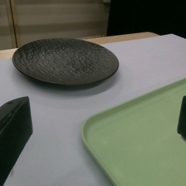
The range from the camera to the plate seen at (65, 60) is 0.36 meters.
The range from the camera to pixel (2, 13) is 1.22 meters.
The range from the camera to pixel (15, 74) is 0.30 meters.
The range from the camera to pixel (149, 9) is 1.37 meters.
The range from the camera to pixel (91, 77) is 0.30 meters.
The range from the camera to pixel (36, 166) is 0.17 meters.
